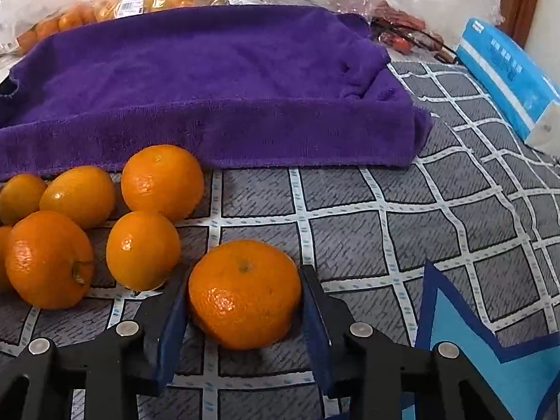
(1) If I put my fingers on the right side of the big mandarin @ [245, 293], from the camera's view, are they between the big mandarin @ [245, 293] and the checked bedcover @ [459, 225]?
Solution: yes
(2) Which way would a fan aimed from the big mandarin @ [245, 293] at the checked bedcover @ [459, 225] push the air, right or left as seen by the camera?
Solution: right
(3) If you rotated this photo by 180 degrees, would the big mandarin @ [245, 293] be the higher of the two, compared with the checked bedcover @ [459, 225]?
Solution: yes
